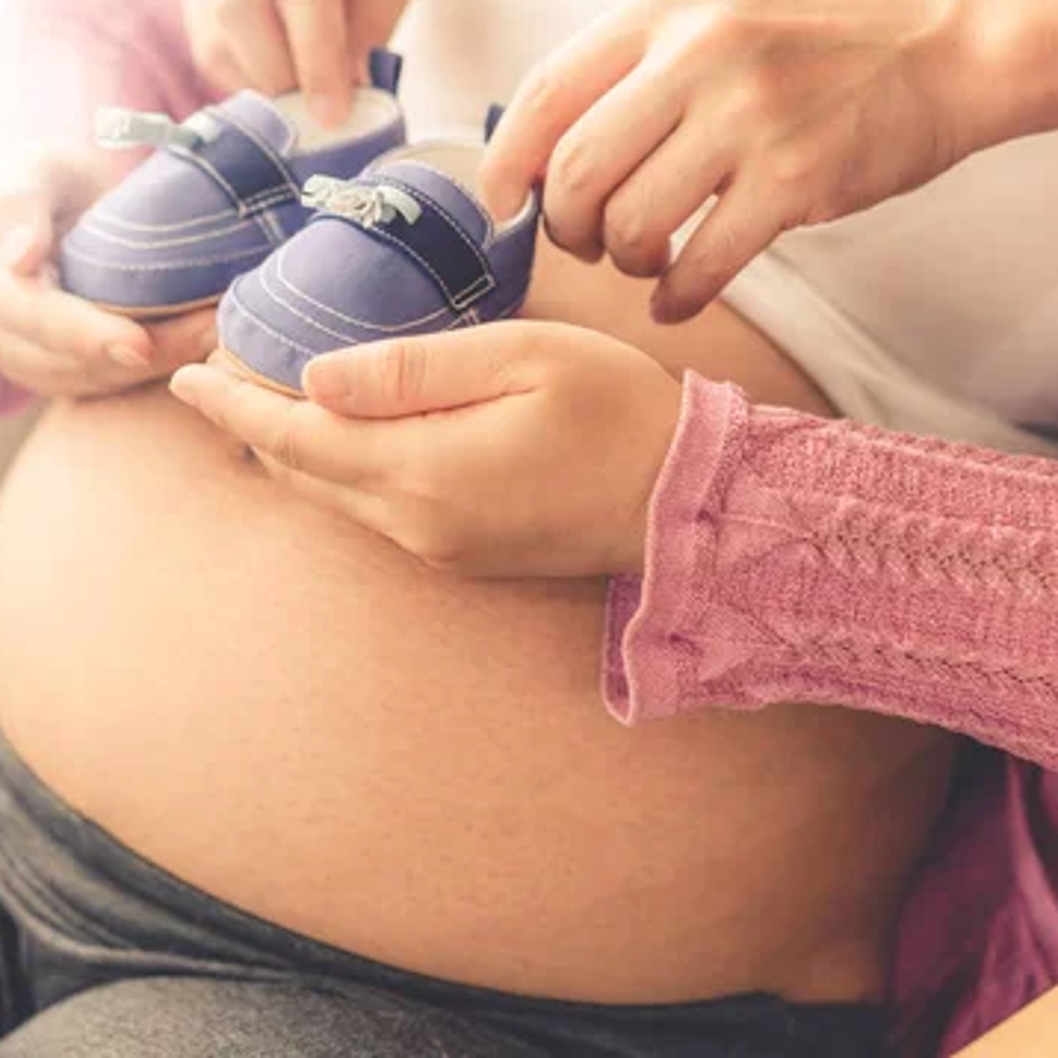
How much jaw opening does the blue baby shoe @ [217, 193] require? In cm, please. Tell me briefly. In reality, the blue baby shoe @ [217, 193] is 4.9 centimeters wide.
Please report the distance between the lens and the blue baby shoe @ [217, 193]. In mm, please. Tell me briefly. Looking through the camera, the blue baby shoe @ [217, 193] is about 680 millimeters away.
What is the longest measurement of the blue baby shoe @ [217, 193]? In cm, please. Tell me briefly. Lengthwise, the blue baby shoe @ [217, 193] comes in at around 11.0 centimeters.
